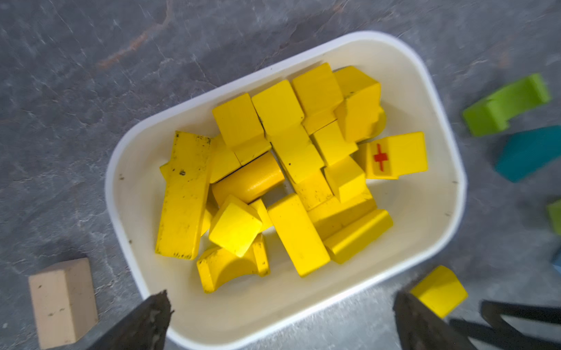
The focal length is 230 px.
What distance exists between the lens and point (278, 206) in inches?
7.26

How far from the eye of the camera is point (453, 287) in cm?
22.9

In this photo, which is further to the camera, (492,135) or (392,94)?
(492,135)

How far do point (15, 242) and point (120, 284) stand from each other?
103mm

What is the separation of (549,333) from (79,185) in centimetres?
50.3

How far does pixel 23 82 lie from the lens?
21.2cm

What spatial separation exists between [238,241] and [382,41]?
0.566 feet

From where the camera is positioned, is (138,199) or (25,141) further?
(25,141)

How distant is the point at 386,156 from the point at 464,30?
18.1 cm

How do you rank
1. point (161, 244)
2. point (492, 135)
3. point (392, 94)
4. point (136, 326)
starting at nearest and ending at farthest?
point (136, 326)
point (161, 244)
point (392, 94)
point (492, 135)

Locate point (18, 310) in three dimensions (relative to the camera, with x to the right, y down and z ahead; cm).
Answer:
(-24.8, 12.0, 21.1)

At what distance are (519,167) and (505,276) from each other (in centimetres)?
10.9

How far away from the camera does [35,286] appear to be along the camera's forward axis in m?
0.185

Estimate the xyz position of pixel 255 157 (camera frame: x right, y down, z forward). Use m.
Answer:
(-0.021, -0.014, 0.200)

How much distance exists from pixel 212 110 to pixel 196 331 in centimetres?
15.3

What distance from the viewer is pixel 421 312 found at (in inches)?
3.17

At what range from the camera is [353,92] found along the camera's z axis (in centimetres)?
17.7

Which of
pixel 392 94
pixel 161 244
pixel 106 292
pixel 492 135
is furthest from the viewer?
pixel 492 135

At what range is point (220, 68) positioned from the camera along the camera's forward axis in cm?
22.7

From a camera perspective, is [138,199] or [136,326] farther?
[138,199]

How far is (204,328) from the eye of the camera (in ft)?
0.556

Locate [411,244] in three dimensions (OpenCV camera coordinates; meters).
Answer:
(0.102, 0.051, 0.183)

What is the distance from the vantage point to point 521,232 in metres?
0.252
